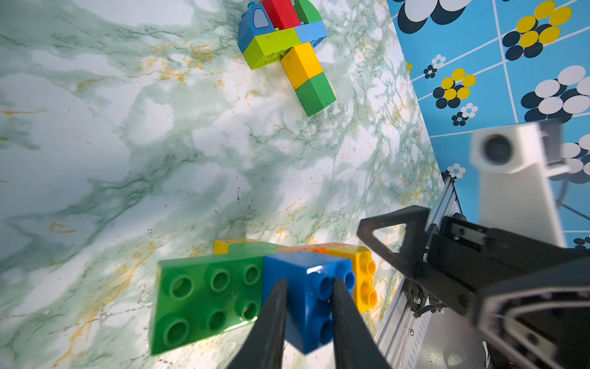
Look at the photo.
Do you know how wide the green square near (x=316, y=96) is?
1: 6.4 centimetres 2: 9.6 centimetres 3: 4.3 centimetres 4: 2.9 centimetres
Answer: 3
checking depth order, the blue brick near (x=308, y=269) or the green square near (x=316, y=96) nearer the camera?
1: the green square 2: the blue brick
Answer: 2
